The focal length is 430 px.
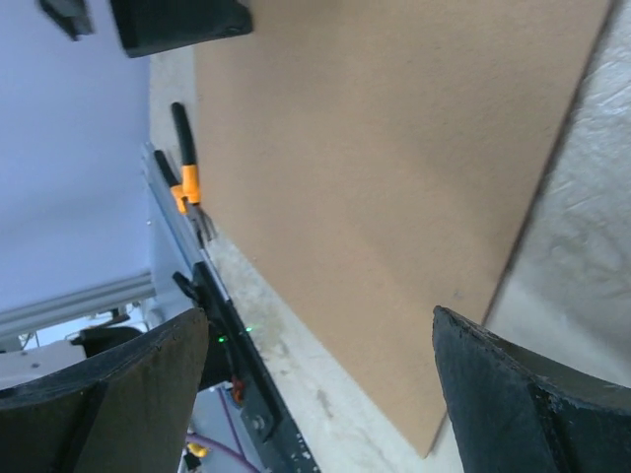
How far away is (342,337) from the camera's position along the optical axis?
0.862 feet

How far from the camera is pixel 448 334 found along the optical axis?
0.125 m

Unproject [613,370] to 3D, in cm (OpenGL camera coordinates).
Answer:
(9.6, -4.3, -13.3)

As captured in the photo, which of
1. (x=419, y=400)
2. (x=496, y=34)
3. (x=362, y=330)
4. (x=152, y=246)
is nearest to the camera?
(x=496, y=34)

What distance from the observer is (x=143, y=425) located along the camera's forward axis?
9.4 cm

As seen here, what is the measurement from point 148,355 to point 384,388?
17.2cm

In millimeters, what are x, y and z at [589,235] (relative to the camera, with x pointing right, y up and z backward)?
(85, 0, -130)

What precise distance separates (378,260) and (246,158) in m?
0.145

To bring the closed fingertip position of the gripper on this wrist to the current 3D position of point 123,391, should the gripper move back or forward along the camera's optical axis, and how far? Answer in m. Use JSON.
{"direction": "back", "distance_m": 0.063}

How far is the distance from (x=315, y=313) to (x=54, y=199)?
447 millimetres

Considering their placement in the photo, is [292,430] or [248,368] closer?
[292,430]

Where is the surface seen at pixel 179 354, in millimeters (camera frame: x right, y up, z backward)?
(-37, -32, -117)

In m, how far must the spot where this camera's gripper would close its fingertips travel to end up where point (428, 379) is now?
0.089

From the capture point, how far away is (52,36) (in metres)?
0.420

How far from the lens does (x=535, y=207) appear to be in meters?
0.143

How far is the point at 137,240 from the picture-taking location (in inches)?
27.29

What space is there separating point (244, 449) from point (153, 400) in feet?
1.564

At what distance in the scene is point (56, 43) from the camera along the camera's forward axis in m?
0.427

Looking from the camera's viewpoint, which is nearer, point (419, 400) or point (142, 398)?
point (142, 398)

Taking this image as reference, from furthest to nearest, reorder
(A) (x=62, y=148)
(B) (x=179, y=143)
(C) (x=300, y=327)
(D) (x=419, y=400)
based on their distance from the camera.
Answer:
1. (A) (x=62, y=148)
2. (B) (x=179, y=143)
3. (C) (x=300, y=327)
4. (D) (x=419, y=400)

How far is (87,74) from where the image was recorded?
0.463 meters

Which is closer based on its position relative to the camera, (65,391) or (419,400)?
(65,391)

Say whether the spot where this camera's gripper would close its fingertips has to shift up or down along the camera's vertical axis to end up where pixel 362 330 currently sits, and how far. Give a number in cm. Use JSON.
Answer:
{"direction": "down", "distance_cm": 2.5}

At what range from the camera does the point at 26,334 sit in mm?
674

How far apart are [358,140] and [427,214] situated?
5.2 cm

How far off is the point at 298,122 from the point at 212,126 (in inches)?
5.38

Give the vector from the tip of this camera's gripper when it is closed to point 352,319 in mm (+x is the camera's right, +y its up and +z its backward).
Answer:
(21, -20, -101)
